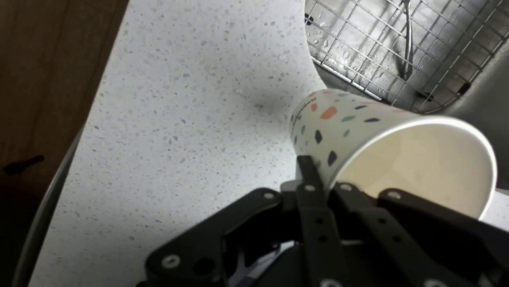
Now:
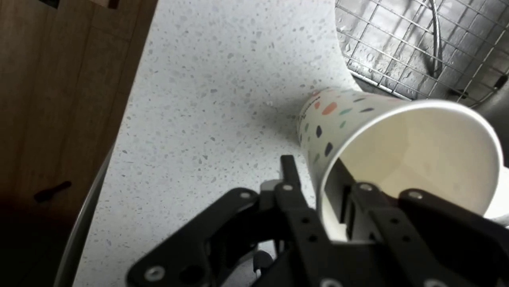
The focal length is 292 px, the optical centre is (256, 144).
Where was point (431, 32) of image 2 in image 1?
[404, 36]
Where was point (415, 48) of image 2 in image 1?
[388, 49]
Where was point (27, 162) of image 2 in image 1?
out of view
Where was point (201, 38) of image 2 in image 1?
[176, 24]
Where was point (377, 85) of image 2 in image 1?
[351, 82]
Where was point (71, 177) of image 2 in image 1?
[44, 152]
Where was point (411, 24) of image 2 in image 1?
[386, 26]
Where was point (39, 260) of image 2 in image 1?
[6, 234]
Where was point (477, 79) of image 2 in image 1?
[443, 84]
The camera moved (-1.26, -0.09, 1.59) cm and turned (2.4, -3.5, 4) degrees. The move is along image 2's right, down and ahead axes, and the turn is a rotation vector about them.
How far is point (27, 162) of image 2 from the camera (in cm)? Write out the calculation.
Match in image 1: out of view, so can't triangulate
Estimated depth: about 121.1 cm
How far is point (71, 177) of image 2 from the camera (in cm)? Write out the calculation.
Match in image 1: (44, 152)
Lens distortion: small
With the camera's turn undone = (44, 152) rotated by (-2.4, 3.5, -4) degrees = (71, 177)
Parallax in x = 71 - 71 = 0 px, too small to triangulate
Estimated depth: about 125.1 cm
